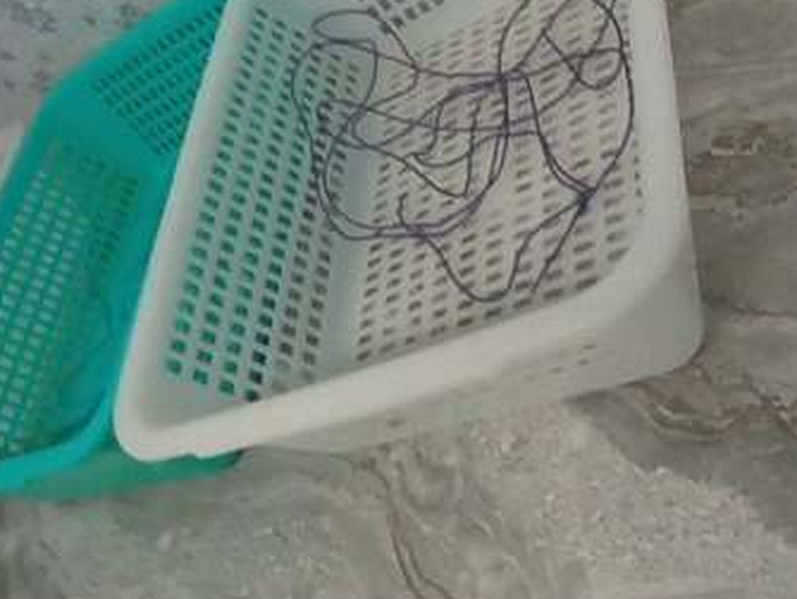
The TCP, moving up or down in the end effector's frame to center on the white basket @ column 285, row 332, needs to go 18.3cm down.
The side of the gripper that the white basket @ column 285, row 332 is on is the left.
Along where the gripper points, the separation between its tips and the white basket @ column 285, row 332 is 33.0cm.
